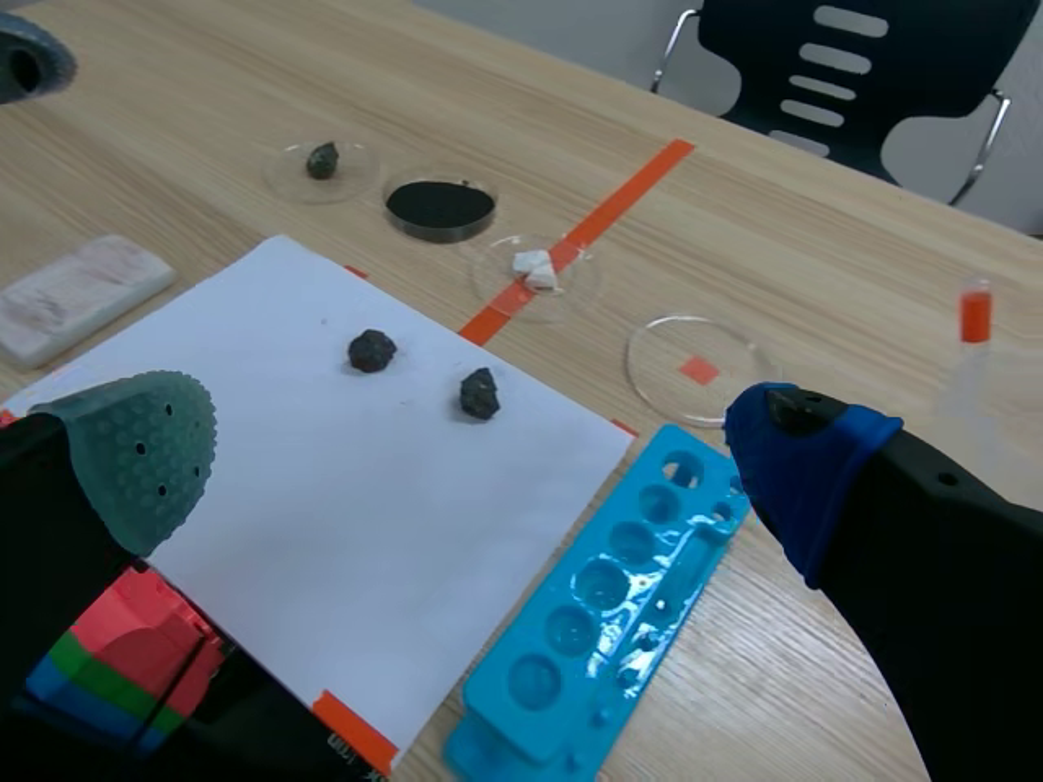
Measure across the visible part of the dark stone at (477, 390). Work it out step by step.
Physical span ≈ 2.8 cm
Edge pixels: (474, 373), (482, 419)
Span in pixels = sqrt((482 - 474)^2 + (419 - 373)^2) = 47 px
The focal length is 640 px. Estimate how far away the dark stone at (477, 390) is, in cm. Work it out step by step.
Distance from the camera = focal length * physical span / span in pixels = 640 * 2.8 / 47 = 38.1 cm
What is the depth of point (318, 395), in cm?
38.0
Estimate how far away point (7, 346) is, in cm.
37.1
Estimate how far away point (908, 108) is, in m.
1.02
